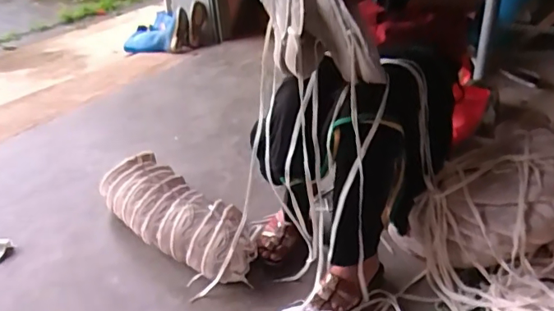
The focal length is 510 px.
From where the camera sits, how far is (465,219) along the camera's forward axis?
1008 millimetres

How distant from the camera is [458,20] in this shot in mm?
1091

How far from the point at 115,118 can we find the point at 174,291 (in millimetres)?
933

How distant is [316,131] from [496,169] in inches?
13.90

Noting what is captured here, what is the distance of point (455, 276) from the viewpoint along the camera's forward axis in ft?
3.621

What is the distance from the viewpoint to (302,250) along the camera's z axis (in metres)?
1.213

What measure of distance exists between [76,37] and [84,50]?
194mm

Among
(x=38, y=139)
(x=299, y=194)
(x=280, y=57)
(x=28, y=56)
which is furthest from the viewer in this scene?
(x=28, y=56)

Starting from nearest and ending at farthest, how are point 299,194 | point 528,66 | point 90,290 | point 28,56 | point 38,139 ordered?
point 299,194 < point 90,290 < point 38,139 < point 528,66 < point 28,56

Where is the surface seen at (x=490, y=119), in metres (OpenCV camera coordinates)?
(0.676, -0.114, 1.623)

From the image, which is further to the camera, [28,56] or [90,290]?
[28,56]

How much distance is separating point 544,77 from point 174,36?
1.547 m

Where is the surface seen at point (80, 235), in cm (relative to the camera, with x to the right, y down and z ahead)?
(-52.0, 21.4, 134.3)

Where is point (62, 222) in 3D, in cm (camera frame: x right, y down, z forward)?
(-58.5, 18.4, 138.4)

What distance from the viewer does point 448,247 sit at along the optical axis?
106.7 cm

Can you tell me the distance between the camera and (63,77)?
2218mm

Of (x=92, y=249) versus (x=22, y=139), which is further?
(x=22, y=139)

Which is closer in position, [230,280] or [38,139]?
[230,280]

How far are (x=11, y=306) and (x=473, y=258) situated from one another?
3.329 feet

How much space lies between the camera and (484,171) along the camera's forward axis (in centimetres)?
99.5

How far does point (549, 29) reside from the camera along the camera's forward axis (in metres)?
2.052

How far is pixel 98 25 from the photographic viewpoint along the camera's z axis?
2.742 metres

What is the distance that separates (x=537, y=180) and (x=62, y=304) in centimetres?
104.3
